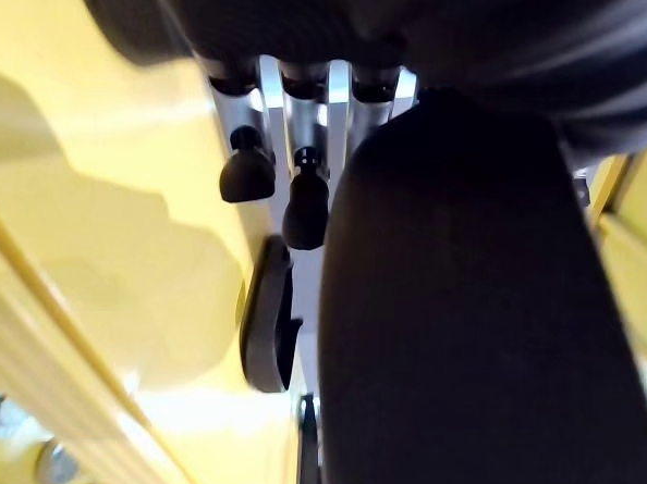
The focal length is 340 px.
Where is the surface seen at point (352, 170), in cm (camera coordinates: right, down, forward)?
(0.7, -1.8, 8.7)

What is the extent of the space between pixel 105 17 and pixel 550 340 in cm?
22.4

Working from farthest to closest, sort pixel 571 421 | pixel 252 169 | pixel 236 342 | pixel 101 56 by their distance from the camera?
1. pixel 236 342
2. pixel 101 56
3. pixel 252 169
4. pixel 571 421

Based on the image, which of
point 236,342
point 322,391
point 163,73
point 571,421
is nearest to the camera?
point 571,421

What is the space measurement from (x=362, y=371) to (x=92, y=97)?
0.191 m

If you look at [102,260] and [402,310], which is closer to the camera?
[402,310]

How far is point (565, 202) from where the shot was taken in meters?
0.062

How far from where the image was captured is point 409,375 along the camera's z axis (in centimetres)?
6.1

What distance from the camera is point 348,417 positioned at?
0.213ft

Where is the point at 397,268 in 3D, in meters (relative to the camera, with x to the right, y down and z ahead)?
(0.015, 0.005, 0.070)

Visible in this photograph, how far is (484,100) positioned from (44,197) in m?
0.173

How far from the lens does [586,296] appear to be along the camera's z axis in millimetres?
55

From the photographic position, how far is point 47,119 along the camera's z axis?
0.492ft

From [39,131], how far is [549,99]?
0.181 metres

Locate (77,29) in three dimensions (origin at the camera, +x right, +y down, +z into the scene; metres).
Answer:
(-0.114, -0.098, 0.163)

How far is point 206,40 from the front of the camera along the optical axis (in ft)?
0.246

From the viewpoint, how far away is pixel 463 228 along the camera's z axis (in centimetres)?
6.7

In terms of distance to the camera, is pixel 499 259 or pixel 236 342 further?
pixel 236 342

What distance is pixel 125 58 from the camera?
19.7cm

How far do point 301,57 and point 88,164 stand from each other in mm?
149

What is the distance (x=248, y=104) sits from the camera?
117mm

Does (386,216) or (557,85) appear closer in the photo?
(557,85)

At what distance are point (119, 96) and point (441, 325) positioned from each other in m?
0.214
